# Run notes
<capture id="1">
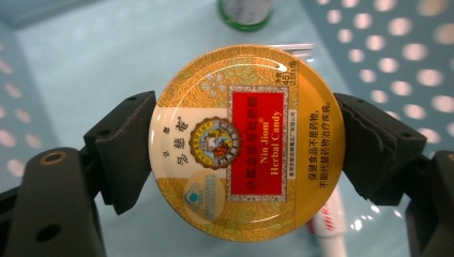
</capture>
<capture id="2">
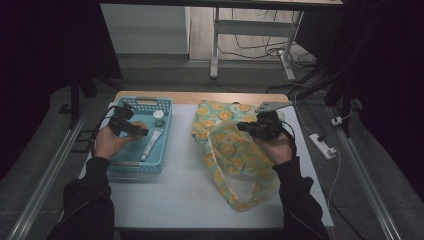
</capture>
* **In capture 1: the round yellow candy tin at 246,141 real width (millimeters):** 63
